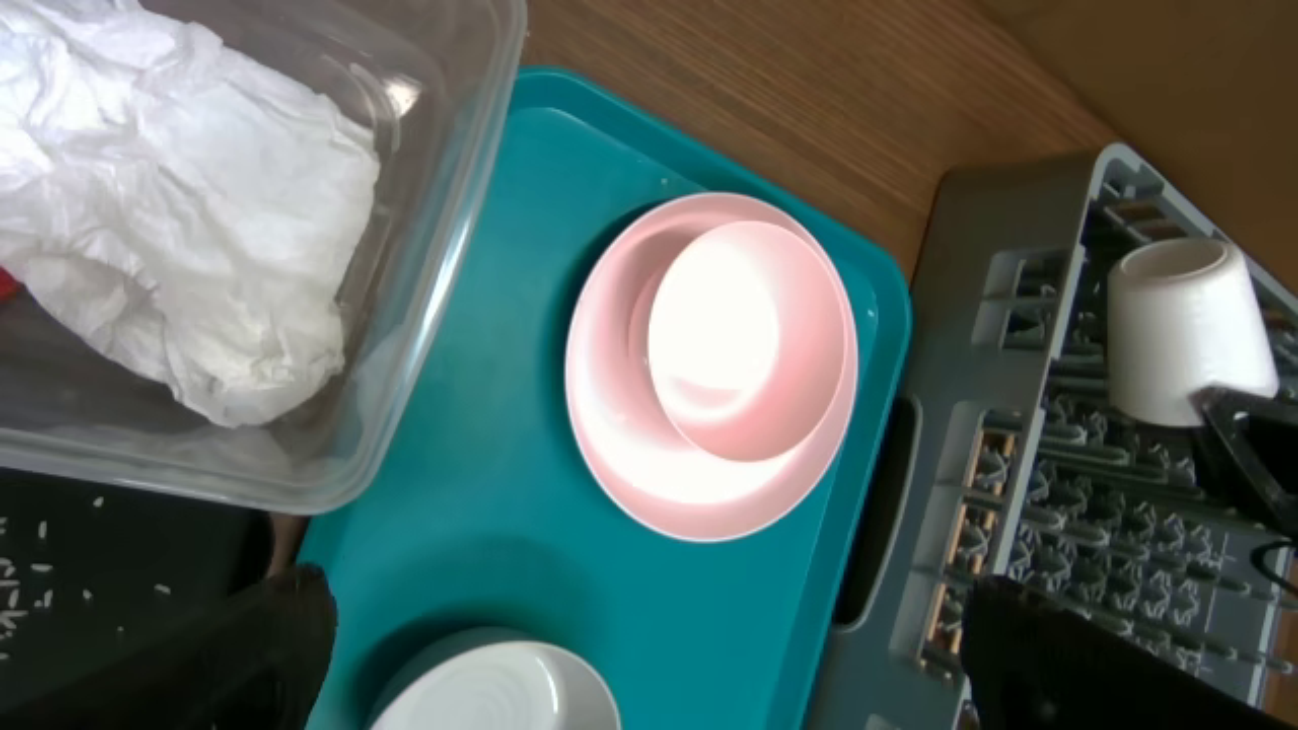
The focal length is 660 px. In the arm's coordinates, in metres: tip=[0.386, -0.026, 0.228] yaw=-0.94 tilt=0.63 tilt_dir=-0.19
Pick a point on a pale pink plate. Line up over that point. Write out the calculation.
Pale pink plate: pixel (704, 497)
Spot straight below the gripper: (407, 419)
Error right in the image ≈ 0.159 m
Error up in the image ≈ -0.052 m
Image right, in the arm's axes = (cos(yaw), sin(yaw)) = (cos(-0.94), sin(-0.94)) = (0.590, -0.808)
Image up, in the arm's axes = (-sin(yaw), cos(yaw)) = (0.808, 0.590)
Move = error right · image right + error up · image up = 0.159 · (0.590, -0.808) + (-0.052) · (0.808, 0.590) = (0.052, -0.159) m
Target = tip + move = (0.386, -0.026) + (0.052, -0.159) = (0.438, -0.185) m
Length of the move = √(0.052² + (-0.159)²) = 0.167 m
Lined up before moving (within 0.02 m)? 0.167 ≥ 0.02, so no
